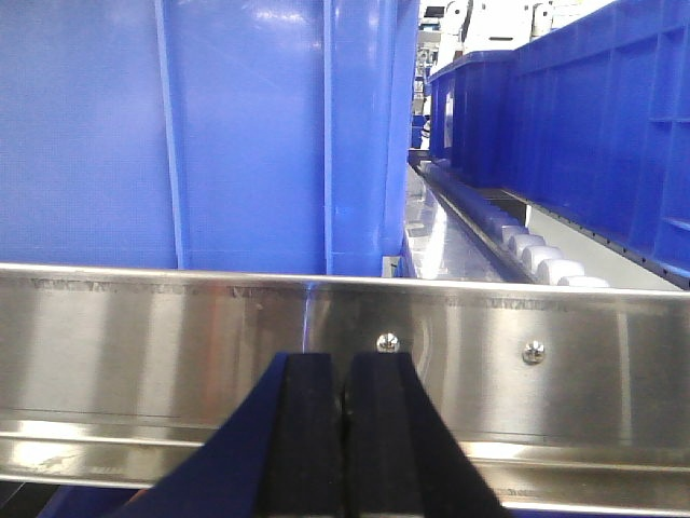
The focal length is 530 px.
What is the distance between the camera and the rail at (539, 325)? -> Close to 21.3 centimetres.
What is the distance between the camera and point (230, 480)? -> Close to 7.0 centimetres.
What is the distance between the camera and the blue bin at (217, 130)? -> Close to 22.9 centimetres.
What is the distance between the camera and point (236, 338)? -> Close to 22.7 centimetres.
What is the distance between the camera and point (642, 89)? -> Close to 32.6 centimetres.
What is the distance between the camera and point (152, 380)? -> Close to 22.6 centimetres.
